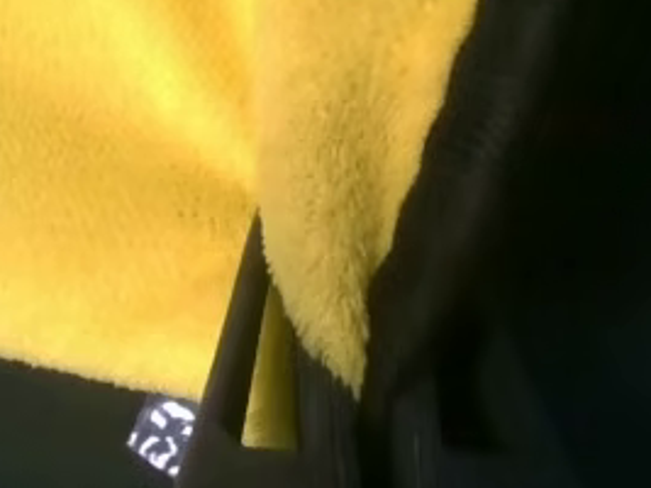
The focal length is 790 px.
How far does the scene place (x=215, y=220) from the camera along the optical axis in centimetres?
15.2

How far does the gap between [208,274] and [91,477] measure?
0.056m

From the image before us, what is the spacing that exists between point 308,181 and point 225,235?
0.143 ft

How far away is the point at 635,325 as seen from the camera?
0.138 m

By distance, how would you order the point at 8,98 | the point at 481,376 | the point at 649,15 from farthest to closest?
the point at 8,98
the point at 649,15
the point at 481,376

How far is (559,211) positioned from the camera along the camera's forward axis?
0.138m

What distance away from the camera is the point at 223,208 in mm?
151

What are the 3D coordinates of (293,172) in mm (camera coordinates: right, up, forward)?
(-5, 10, 114)

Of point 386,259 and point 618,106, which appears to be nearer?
point 386,259

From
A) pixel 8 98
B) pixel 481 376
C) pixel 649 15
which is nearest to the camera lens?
pixel 481 376

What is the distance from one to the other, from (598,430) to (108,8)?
119 millimetres

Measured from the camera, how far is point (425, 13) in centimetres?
12.2

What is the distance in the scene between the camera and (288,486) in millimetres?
84

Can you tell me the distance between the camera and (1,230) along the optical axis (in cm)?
16.6

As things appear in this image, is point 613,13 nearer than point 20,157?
Yes

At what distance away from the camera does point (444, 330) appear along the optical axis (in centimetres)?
10.0

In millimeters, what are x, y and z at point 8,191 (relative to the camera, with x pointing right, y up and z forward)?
(-67, 11, 164)

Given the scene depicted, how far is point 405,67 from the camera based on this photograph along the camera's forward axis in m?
0.120

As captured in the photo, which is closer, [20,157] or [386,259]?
[386,259]

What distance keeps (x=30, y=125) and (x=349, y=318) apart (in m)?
0.092

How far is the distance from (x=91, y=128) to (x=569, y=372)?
0.333 feet

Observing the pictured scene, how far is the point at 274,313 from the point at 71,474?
9.5cm

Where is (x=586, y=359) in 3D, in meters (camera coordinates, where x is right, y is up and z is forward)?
(0.045, -0.020, 0.140)
